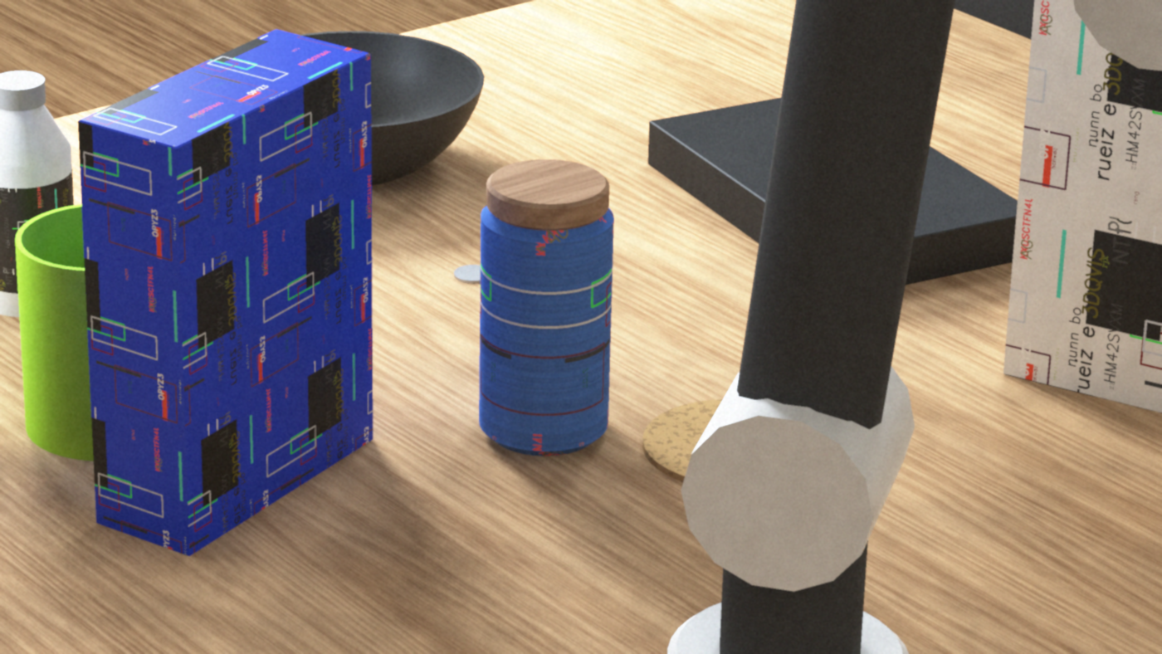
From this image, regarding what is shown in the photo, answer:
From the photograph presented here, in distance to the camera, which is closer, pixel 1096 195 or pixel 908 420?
pixel 908 420

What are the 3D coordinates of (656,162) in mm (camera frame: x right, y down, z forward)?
(48, -106, 2150)

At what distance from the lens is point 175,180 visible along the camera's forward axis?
1.595 meters

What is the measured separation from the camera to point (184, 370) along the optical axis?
1.638 metres

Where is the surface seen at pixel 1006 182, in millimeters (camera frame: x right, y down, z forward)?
(273, -93, 2148)

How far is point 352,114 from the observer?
5.600 ft

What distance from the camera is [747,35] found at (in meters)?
2.383

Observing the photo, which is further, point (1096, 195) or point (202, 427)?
point (1096, 195)

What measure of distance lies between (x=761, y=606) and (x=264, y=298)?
33.1cm

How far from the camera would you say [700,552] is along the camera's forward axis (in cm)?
169.9

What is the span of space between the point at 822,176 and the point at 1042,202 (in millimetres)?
459

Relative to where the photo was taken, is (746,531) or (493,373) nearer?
(746,531)

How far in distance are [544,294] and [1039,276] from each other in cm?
29.7

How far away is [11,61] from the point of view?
14.250 ft

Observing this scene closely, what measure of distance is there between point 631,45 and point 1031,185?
0.575 metres

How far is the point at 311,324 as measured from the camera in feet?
5.654

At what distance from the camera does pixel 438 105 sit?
85.65 inches
